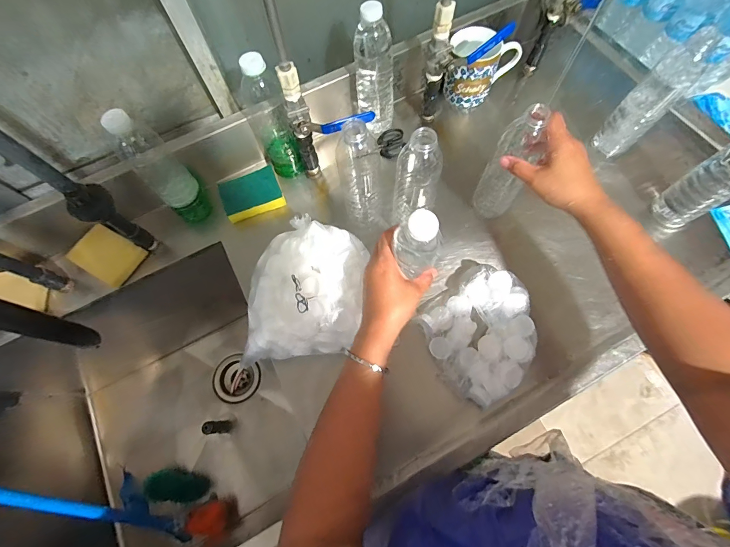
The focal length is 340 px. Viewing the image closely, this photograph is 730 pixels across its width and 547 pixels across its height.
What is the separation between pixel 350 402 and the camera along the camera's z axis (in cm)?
36.5

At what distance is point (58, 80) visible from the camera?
20.03 inches

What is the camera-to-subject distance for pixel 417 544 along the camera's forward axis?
265mm

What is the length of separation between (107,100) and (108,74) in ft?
0.162

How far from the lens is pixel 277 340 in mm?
459

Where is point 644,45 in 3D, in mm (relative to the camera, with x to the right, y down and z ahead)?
(550, -448, 675)

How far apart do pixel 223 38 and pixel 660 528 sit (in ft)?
2.421

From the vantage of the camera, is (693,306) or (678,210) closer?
(693,306)

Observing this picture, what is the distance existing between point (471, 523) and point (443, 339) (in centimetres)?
25.5

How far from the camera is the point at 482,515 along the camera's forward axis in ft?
0.943

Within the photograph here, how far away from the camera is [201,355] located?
0.876 m

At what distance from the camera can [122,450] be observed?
810 millimetres

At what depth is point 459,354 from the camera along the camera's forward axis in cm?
50.0

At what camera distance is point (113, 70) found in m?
0.526

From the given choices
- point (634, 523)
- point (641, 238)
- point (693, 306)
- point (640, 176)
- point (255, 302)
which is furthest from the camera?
point (640, 176)

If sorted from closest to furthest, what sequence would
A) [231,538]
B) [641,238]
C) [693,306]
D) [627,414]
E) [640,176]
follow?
[693,306] → [641,238] → [640,176] → [231,538] → [627,414]

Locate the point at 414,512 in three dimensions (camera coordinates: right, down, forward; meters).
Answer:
(0.045, 0.217, 0.311)

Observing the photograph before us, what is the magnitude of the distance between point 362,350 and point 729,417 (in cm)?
32.9

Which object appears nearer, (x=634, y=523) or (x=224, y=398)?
(x=634, y=523)

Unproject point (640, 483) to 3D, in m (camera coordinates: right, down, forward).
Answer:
(0.955, 0.726, 1.186)

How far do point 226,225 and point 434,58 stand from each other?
0.442 m

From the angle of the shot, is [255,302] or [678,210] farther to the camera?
[678,210]

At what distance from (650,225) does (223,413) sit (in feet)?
3.170
